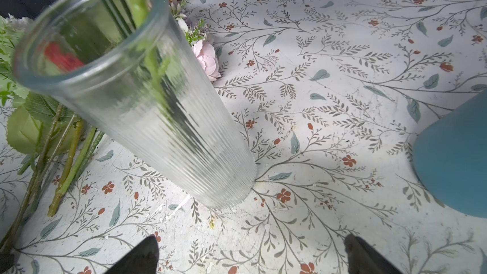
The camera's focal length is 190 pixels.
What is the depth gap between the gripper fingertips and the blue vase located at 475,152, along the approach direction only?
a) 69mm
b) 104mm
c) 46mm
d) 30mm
a)
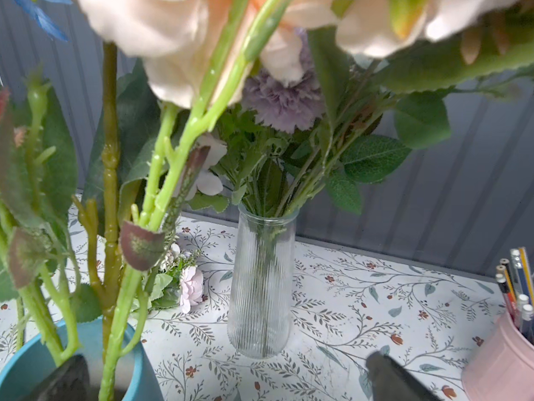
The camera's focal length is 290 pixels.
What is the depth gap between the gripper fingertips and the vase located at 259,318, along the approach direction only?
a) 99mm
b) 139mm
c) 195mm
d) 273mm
c)
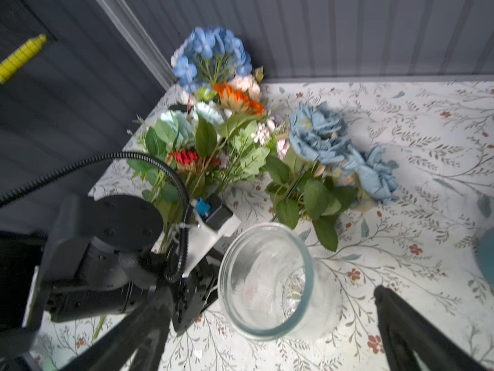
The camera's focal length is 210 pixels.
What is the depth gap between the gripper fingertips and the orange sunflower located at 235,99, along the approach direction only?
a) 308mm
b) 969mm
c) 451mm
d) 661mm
a)
